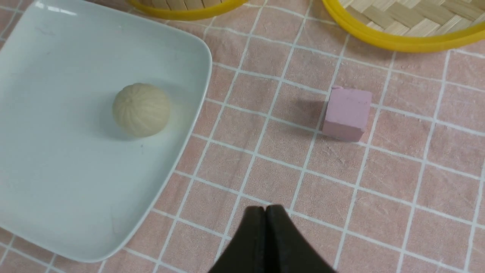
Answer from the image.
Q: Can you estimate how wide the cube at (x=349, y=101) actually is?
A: 3.4 cm
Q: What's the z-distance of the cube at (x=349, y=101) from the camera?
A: 29.3 cm
